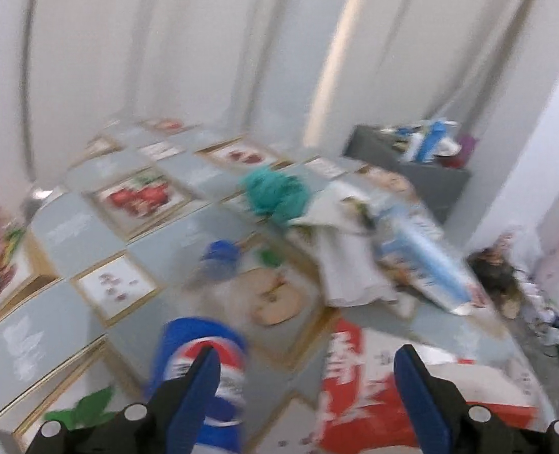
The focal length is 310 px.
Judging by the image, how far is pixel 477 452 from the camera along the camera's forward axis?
0.049 meters

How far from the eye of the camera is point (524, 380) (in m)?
0.265

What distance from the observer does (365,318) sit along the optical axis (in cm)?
29.7

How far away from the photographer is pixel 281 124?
1187 mm

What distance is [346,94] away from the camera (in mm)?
1110

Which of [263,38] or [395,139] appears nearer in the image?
[263,38]

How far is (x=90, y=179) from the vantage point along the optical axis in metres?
0.381

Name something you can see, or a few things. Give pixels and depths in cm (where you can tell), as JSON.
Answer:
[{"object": "teal wad", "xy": [275, 192], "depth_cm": 36.9}, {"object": "blue Pepsi cup", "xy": [230, 385]}, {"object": "grey bin", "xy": [410, 161], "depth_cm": 105.4}, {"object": "blue-capped bottle", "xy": [219, 258]}, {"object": "blue-and-white carton", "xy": [425, 258], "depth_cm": 29.4}]

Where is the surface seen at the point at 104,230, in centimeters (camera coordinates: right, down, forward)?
(-19.4, -0.3, 30.9)

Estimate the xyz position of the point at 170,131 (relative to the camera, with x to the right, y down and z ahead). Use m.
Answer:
(-0.211, -0.189, 0.565)

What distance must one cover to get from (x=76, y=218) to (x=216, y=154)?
0.877 feet

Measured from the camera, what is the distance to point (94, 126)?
102.4 centimetres

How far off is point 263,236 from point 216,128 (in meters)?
0.355

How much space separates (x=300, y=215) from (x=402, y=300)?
15.1cm

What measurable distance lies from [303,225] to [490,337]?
0.277 m

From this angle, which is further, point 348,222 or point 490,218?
point 490,218

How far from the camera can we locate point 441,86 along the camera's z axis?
49.49 inches

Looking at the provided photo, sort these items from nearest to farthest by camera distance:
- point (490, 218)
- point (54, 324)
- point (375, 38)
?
1. point (54, 324)
2. point (375, 38)
3. point (490, 218)
